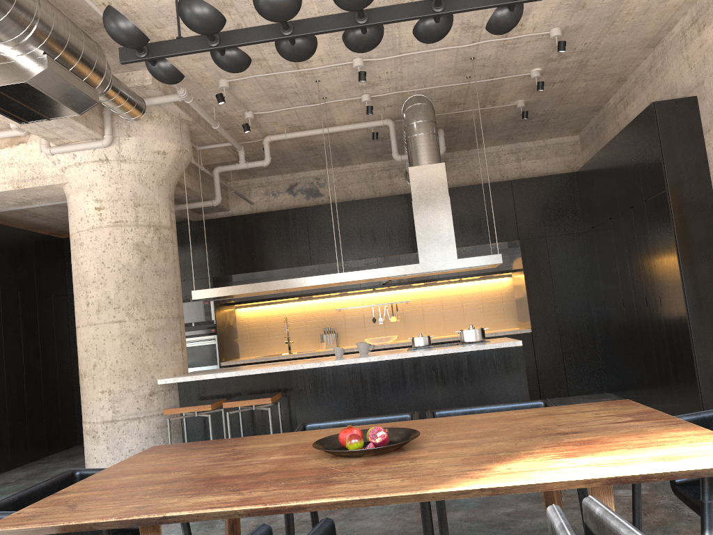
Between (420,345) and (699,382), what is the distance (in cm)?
255

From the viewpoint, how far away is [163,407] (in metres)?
6.14

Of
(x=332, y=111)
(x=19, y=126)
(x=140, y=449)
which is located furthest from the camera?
(x=332, y=111)

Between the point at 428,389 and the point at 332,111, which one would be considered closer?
the point at 428,389

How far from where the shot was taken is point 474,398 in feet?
18.7

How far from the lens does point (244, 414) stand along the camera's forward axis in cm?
623

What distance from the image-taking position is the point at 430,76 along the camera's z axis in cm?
657

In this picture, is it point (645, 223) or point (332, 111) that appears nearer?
point (645, 223)

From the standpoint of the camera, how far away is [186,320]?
29.1 ft

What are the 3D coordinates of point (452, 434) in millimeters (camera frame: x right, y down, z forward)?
(407, 704, 2608)

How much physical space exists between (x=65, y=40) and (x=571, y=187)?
21.6 ft

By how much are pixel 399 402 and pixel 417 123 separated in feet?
9.15

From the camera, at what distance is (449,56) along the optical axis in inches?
241

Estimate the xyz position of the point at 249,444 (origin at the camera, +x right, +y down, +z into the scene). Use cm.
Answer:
(-50, 83, 291)

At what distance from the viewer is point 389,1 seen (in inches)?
195

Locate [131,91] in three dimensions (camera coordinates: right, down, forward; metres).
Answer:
(-1.93, -1.51, 5.31)

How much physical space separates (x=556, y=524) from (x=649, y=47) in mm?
6255

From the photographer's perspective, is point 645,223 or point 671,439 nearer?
point 671,439

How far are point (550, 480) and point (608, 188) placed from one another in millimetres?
6184

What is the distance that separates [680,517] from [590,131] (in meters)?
6.68

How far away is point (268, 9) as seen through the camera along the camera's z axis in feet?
7.82

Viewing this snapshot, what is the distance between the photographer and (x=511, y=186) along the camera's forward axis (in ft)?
28.1

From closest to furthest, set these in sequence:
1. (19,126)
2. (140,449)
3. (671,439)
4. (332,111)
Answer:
(671,439) → (19,126) → (140,449) → (332,111)
